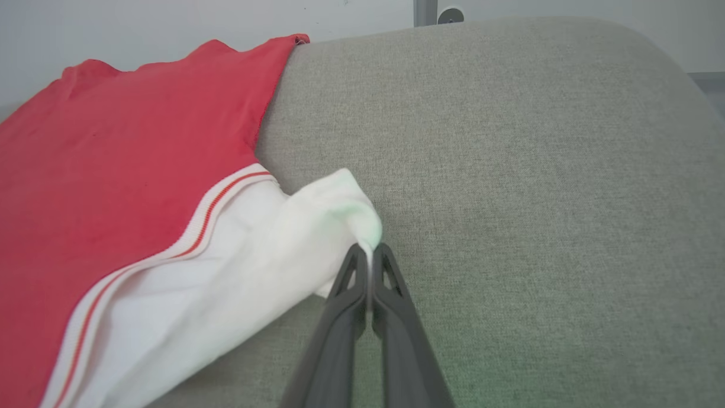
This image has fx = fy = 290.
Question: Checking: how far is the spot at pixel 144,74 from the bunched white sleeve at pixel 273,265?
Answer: 0.253m.

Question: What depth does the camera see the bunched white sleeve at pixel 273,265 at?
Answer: 0.133m.

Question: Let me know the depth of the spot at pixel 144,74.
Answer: 0.262m.

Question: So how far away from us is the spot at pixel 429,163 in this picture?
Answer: 0.186m.

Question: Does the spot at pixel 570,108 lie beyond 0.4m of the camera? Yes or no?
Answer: No.

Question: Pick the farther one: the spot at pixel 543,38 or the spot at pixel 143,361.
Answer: The spot at pixel 543,38.

